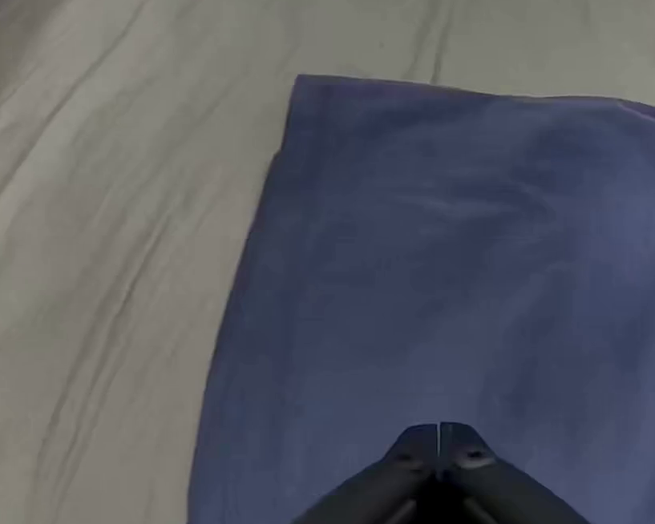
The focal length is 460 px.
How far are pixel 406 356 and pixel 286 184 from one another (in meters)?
0.095

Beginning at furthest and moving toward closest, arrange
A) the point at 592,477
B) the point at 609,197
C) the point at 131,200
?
the point at 131,200 > the point at 609,197 > the point at 592,477

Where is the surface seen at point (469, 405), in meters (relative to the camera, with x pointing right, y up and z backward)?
(0.050, -0.053, -0.156)

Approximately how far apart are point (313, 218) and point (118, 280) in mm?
96

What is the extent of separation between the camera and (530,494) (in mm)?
72

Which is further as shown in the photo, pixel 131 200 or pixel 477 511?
pixel 131 200

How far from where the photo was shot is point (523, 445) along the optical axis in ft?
0.480

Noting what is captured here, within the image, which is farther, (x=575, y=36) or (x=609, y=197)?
(x=575, y=36)

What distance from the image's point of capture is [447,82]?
22.6cm

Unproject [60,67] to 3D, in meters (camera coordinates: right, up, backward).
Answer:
(-0.206, 0.137, -0.289)

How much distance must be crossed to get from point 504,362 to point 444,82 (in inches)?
5.93

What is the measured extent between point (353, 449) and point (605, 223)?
143 millimetres

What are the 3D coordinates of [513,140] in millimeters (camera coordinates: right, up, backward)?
(86, 58, -197)

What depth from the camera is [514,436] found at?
14.8 centimetres

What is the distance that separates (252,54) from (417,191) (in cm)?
14.2

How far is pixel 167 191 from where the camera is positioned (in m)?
0.220

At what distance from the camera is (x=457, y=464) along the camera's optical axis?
0.283ft

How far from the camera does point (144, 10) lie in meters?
0.302

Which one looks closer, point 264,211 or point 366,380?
point 366,380

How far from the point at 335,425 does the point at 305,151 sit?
0.124m

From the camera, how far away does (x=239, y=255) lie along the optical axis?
19.8 cm

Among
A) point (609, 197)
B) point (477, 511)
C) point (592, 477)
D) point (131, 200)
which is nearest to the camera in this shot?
point (477, 511)

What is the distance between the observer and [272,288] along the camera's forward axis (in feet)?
0.616
